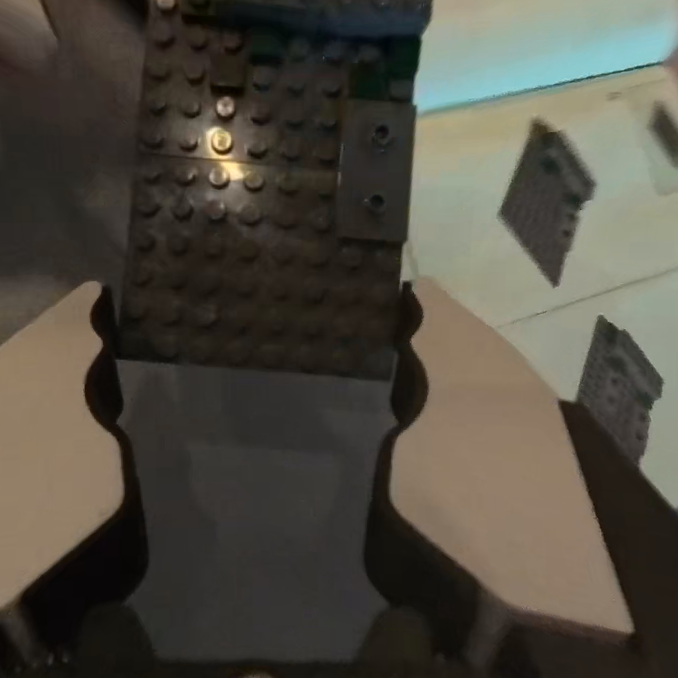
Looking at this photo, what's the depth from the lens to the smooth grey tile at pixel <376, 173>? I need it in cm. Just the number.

13.0

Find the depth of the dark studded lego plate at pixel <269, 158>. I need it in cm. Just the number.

12.8

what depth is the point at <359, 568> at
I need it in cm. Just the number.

22.0

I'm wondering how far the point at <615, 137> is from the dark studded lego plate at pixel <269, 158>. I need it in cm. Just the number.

22.1

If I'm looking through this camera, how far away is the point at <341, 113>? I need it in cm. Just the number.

13.1

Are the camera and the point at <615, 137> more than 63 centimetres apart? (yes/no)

No

